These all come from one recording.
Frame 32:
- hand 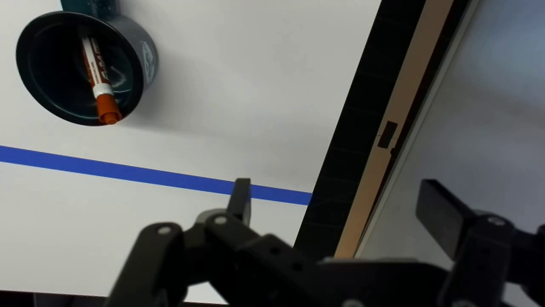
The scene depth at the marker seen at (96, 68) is 300 millimetres.
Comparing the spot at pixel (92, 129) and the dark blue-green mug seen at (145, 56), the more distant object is the spot at pixel (92, 129).
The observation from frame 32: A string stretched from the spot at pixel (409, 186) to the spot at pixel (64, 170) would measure 1211 millimetres.
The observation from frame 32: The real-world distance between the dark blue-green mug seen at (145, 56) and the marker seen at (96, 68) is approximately 46 millimetres.
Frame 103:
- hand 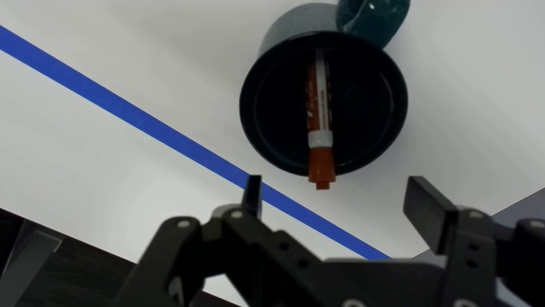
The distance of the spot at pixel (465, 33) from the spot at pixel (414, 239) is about 265 millimetres.
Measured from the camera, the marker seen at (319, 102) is 211 millimetres away.
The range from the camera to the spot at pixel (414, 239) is 409 millimetres.
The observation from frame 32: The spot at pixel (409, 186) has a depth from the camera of 1289 millimetres.
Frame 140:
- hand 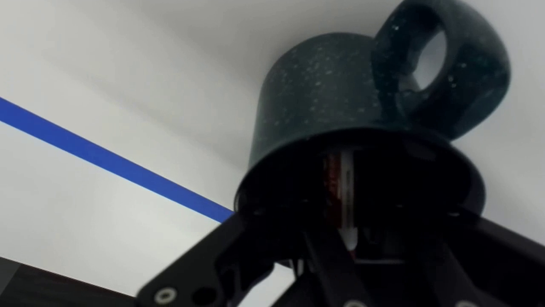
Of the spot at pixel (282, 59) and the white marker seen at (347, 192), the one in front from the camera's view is the white marker seen at (347, 192).
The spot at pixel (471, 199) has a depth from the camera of 121 millimetres.
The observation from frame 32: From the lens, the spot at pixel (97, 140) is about 410 millimetres away.
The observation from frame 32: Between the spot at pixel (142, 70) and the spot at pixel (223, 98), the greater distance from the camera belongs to the spot at pixel (223, 98).
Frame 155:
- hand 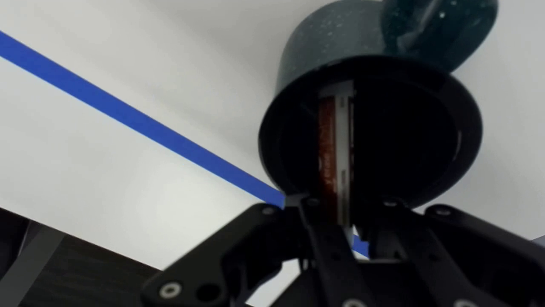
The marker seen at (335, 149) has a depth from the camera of 151 millimetres.
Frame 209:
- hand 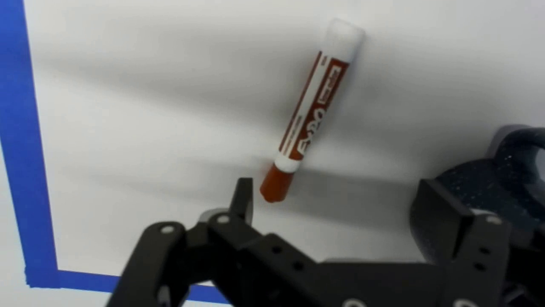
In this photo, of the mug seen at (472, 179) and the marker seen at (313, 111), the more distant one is the mug.
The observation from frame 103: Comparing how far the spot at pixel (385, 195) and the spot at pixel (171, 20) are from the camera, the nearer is the spot at pixel (171, 20).
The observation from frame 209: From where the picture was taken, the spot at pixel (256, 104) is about 190 millimetres away.
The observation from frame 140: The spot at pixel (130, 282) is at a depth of 411 millimetres.
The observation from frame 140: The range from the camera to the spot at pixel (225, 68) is 189 millimetres.
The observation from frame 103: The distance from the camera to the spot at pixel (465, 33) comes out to 246 millimetres.
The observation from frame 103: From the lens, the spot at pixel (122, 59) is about 278 millimetres away.
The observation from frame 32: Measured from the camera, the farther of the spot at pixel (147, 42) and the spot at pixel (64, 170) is the spot at pixel (64, 170).
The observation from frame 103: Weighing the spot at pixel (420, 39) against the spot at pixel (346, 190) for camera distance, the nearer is the spot at pixel (420, 39).
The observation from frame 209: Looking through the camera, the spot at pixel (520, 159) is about 196 millimetres away.
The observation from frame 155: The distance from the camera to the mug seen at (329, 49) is 130 millimetres.
